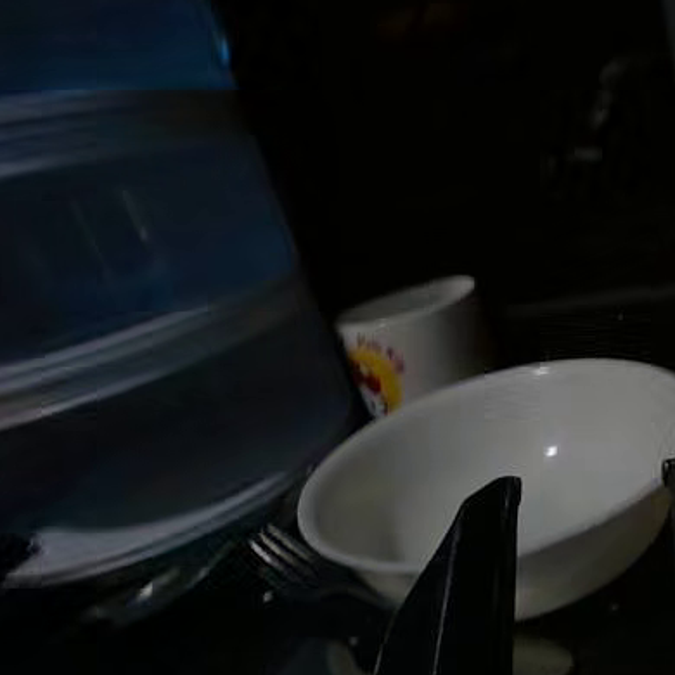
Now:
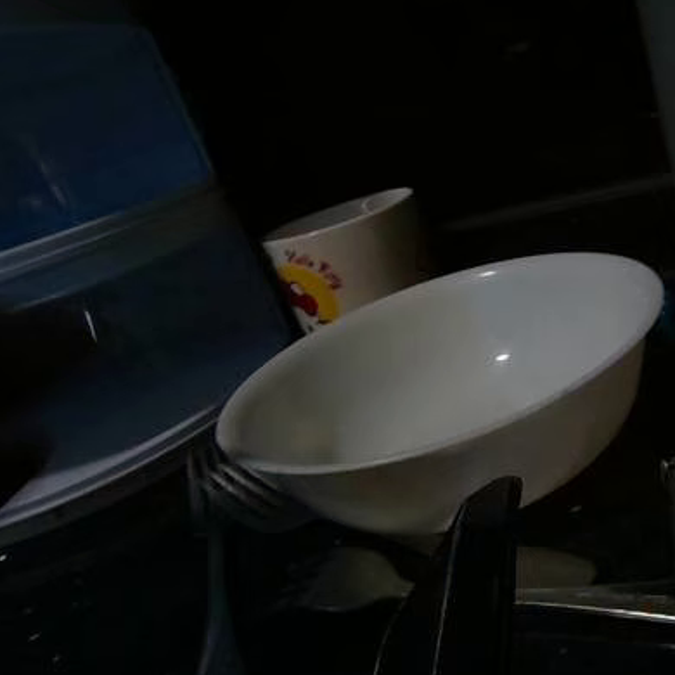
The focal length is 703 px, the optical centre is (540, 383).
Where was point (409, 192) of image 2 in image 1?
[471, 285]
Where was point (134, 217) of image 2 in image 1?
[229, 306]
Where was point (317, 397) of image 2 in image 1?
[382, 482]
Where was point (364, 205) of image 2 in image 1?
[429, 295]
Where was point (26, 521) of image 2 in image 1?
[115, 575]
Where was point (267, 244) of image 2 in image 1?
[340, 327]
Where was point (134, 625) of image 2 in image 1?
out of view
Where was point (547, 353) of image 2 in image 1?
[593, 452]
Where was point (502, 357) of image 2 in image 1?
[552, 451]
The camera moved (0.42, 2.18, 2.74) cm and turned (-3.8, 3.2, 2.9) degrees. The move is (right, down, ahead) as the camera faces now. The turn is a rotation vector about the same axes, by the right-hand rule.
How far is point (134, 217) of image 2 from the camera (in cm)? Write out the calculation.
In image 1: (229, 306)
Lens distortion: small
Without the rotation = (229, 306) rotated by (3.8, -3.2, -2.9) degrees = (173, 273)
Disparity in y = 273 - 217 = 56 px
Pixels from centre = 273 - 383 = -110 px
Depth = (focal length * move down - pixels from centre * move ahead) / disparity = (703 * 2.18 - (-110) * 2.74) / 56 = (1532.54 - (-301.4)) / 56 = 1833.94 / 56 = 32.7 cm
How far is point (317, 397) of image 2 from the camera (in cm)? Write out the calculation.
In image 1: (382, 482)
Lens distortion: small
Without the rotation = (382, 482) rotated by (3.8, -3.2, -2.9) degrees = (346, 445)
Disparity in y = 445 - 397 = 48 px
Pixels from centre = 445 - 383 = 62 px
Depth = (focal length * move down - pixels from centre * move ahead) / disparity = (703 * 2.18 - 62 * 2.74) / 48 = (1532.54 - 169.88) / 48 = 1362.66 / 48 = 28.4 cm
